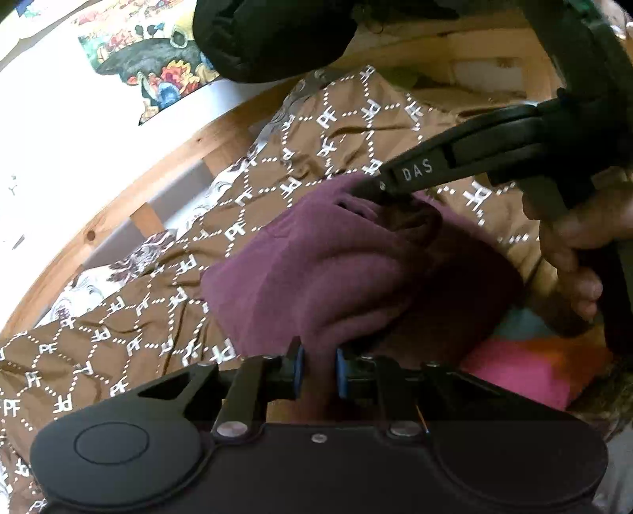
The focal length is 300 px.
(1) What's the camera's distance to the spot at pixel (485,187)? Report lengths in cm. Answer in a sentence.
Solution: Measured from the camera, the spot at pixel (485,187) is 28.4 cm away.
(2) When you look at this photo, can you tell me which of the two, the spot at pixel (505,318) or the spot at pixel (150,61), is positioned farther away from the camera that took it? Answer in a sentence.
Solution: Between the spot at pixel (505,318) and the spot at pixel (150,61), the greater distance from the camera belongs to the spot at pixel (150,61).
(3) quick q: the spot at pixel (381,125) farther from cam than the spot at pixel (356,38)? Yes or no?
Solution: no
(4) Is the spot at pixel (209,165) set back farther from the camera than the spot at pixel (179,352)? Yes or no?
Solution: yes
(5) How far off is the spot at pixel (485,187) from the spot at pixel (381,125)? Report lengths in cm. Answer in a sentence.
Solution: Going straight from the spot at pixel (381,125) to the spot at pixel (485,187) covers 18.0 cm.
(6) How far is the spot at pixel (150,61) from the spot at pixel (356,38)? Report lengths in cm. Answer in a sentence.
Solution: The spot at pixel (150,61) and the spot at pixel (356,38) are 45.3 cm apart.
